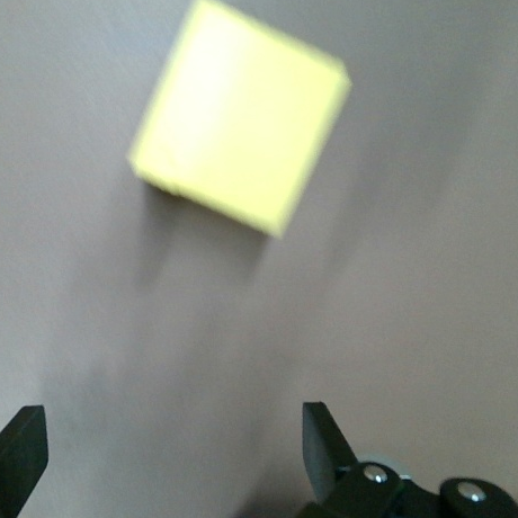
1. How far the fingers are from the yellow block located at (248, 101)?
4.6 inches
